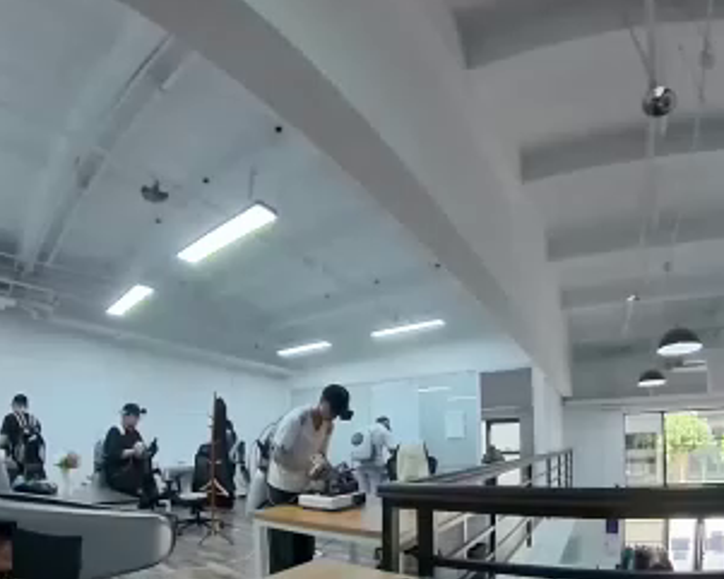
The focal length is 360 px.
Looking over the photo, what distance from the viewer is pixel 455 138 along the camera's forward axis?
2.053 m

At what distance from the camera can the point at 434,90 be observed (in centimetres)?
188.1

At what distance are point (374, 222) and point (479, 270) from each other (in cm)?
223.4

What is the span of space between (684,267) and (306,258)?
508.4cm

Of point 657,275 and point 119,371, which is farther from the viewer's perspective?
point 119,371

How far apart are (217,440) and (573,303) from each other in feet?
16.964

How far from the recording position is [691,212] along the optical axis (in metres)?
3.294

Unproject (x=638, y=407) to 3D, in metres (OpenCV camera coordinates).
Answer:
(4.629, 1.715, 4.802)

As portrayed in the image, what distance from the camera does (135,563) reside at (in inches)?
4.80

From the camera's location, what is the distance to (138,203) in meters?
3.794

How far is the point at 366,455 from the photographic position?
13.207 ft

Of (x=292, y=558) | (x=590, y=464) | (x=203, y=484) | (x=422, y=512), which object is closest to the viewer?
(x=422, y=512)

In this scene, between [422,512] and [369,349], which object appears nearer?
[422,512]

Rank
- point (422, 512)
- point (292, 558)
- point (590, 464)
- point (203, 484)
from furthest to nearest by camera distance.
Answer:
point (590, 464)
point (203, 484)
point (292, 558)
point (422, 512)

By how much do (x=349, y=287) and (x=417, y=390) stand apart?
77.15 inches

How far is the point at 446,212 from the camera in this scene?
1.700m

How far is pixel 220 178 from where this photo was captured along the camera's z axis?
357.5 centimetres

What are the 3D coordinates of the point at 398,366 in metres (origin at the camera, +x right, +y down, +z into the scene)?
(0.593, 1.269, 5.994)

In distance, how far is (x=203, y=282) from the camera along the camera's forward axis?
5.539m

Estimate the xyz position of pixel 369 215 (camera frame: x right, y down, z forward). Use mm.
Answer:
(71, -813, 4107)

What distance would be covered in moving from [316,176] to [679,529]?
707.9cm

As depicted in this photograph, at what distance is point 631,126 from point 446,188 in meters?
2.329

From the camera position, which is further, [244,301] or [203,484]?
[244,301]
